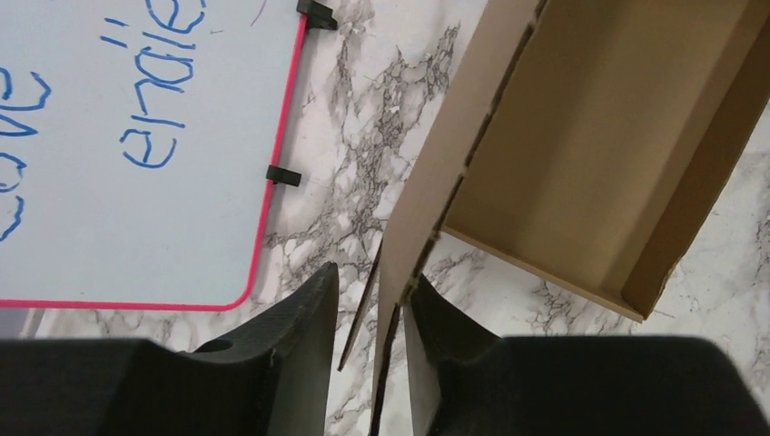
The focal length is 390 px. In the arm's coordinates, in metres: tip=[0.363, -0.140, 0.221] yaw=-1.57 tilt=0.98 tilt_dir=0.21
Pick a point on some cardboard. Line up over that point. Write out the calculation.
Cardboard: at (605, 100)
Going straight down, the gripper lands at: (446, 260)
Offset right in the image ≈ 0.129 m
Offset up in the image ≈ 0.128 m
Image right, in the arm's axes = (cos(yaw), sin(yaw)) = (cos(-1.57), sin(-1.57)) = (0.001, -1.000)
Image up, in the arm's axes = (-sin(yaw), cos(yaw)) = (1.000, 0.001)
Move = offset right · image right + offset up · image up = 0.129 · (0.001, -1.000) + 0.128 · (1.000, 0.001) = (0.128, -0.129) m
New position = tip + move = (0.363, -0.140) + (0.128, -0.129) = (0.491, -0.269) m
Distance to move = √(0.128² + (-0.129)²) = 0.182 m
Lined up before moving (within 0.02 m)? 0.182 ≥ 0.02, so no
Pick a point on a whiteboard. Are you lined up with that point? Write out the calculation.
Whiteboard: at (145, 84)
Going straight down, the gripper lands at: (446, 260)
Offset right in the image ≈ -0.211 m
Offset up in the image ≈ 0.137 m
Image right, in the arm's axes = (cos(yaw), sin(yaw)) = (cos(-1.57), sin(-1.57)) = (0.001, -1.000)
Image up, in the arm's axes = (-sin(yaw), cos(yaw)) = (1.000, 0.001)
Move = offset right · image right + offset up · image up = -0.211 · (0.001, -1.000) + 0.137 · (1.000, 0.001) = (0.137, 0.211) m
New position = tip + move = (0.363, -0.140) + (0.137, 0.211) = (0.500, 0.071) m
Distance to move = √(0.137² + 0.211²) = 0.252 m
Lined up (within 0.02 m)? 0.252 ≥ 0.02, so no
